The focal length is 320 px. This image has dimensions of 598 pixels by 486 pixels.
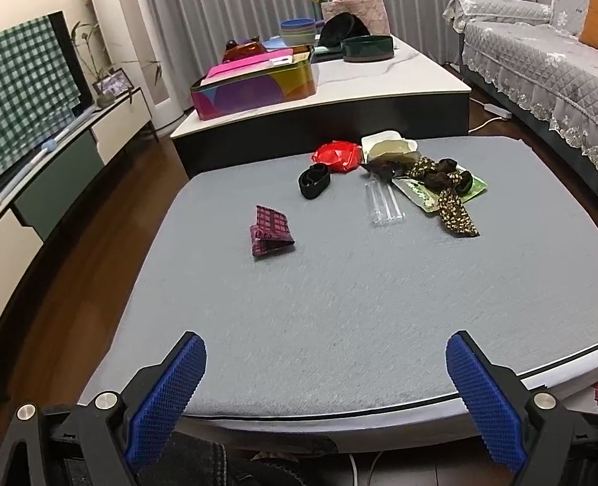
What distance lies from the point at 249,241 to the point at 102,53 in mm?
2064

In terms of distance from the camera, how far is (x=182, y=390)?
3.61 inches

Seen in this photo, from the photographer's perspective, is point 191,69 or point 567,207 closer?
point 567,207

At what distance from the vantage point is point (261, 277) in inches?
15.61

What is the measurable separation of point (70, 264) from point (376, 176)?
1285mm

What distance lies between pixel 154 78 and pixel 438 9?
78.63 inches

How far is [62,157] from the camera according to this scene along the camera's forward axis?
3.569 ft

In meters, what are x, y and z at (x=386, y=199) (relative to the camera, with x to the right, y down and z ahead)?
(0.125, -0.063, 0.451)

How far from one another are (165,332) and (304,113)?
1.400ft

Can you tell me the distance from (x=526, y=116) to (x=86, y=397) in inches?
61.45

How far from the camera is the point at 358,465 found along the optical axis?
440 mm

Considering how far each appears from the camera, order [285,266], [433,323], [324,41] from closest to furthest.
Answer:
[433,323]
[285,266]
[324,41]

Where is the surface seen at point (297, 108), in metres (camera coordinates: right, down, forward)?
(-0.006, -0.241, 0.546)

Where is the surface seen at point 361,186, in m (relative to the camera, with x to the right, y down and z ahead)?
(0.095, -0.087, 0.487)

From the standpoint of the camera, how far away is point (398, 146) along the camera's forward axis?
451 mm

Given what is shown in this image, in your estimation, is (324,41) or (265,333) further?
(324,41)

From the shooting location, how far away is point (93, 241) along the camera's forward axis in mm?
1209

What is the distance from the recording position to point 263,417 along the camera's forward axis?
0.269 metres

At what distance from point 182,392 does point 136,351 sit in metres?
0.320

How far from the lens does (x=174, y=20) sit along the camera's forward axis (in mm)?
1850

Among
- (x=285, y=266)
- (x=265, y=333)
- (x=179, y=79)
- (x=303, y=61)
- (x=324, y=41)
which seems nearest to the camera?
(x=265, y=333)

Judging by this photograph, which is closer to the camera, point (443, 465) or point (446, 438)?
point (446, 438)

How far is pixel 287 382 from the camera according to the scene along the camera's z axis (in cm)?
28.9
